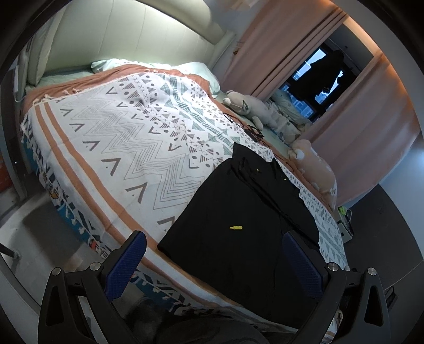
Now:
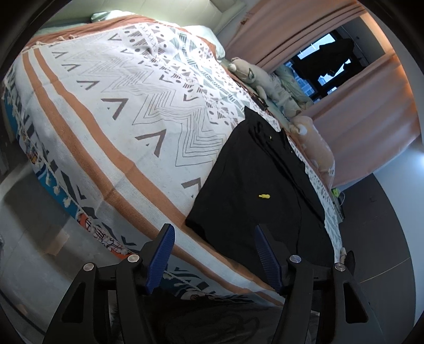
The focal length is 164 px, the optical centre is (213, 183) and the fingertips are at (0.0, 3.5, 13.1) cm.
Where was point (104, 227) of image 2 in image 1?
[107, 249]
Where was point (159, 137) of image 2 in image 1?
[141, 189]
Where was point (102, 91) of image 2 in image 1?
[102, 152]
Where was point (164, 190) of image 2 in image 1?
[144, 226]
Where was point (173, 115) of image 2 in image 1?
[155, 168]
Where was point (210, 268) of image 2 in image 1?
[178, 282]
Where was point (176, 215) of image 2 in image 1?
[151, 242]
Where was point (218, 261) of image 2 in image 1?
[184, 277]
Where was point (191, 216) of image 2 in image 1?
[161, 244]
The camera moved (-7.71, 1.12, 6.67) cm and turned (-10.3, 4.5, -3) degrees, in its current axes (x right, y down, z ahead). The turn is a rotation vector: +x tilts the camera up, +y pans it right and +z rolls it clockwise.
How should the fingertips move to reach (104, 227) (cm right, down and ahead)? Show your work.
Same point in image 1: (107, 249)
Lens distortion: too large to triangulate
Depth ≈ 15.2 cm
Right of the camera ≈ -12.4 cm
Down from the camera ≈ 5.0 cm
Offset = (right, down, depth) - fingertips = (-12.4, 5.0, 15.2) - (0.0, 3.5, 13.1) = (-12.4, 1.5, 2.1) cm
Would closing now pinch that exact spot? no
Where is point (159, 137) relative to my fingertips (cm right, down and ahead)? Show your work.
Same point in image 1: (141, 189)
Lens distortion: too large to triangulate
Depth ≈ 18.9 cm
Right of the camera ≈ -6.7 cm
Down from the camera ≈ -5.7 cm
Offset = (right, down, depth) - fingertips = (-6.7, -5.7, 18.9) - (0.0, 3.5, 13.1) = (-6.7, -9.2, 5.8) cm
Would closing now pinch that exact spot? no
